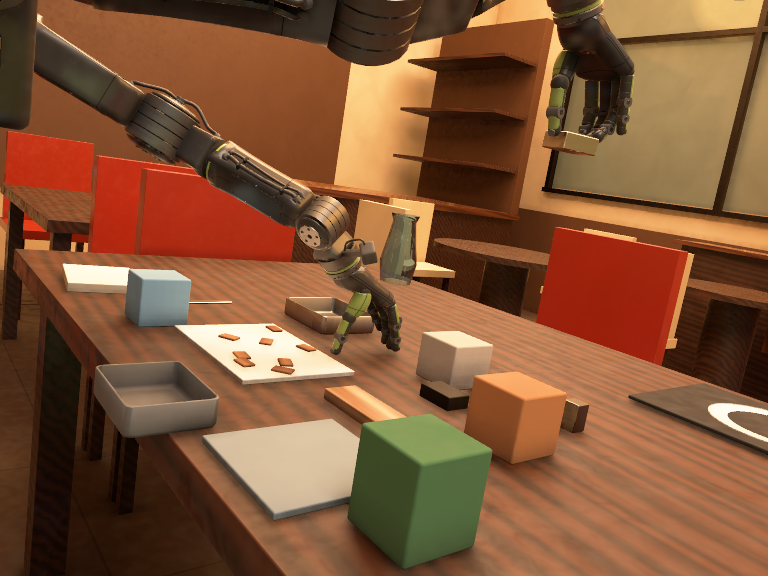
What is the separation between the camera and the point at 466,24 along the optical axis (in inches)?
24.22

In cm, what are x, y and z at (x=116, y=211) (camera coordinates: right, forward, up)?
(-88.7, 210.0, 25.4)

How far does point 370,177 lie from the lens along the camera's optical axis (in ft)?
20.86

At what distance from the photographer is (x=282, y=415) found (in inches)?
29.64

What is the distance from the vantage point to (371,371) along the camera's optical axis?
977 mm

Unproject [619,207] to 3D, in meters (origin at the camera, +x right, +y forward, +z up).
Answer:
(2.113, 5.679, 0.722)

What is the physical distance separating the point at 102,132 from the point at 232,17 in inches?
186.84

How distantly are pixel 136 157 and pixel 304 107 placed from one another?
155.8 cm

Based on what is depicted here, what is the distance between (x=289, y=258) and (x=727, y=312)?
285.0 centimetres

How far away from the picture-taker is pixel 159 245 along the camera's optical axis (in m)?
1.71

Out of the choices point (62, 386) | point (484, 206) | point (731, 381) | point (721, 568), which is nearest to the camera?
point (721, 568)

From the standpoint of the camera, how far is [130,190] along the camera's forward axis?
211.1 centimetres

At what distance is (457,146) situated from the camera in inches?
240.49

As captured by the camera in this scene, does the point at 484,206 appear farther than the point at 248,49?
Yes

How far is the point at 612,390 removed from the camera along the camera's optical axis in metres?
1.08

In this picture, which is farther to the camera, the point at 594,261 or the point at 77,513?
the point at 594,261

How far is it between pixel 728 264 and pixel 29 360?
4.29 m

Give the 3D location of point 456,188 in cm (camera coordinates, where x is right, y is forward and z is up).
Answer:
(70.0, 610.9, 96.0)

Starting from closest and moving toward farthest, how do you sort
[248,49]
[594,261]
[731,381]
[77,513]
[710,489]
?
[710,489] → [77,513] → [594,261] → [731,381] → [248,49]

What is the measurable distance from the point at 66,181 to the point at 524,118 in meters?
3.61

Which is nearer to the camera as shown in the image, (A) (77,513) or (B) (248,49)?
(A) (77,513)

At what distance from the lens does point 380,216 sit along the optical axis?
10.741 feet

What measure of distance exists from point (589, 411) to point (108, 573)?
1.31 metres
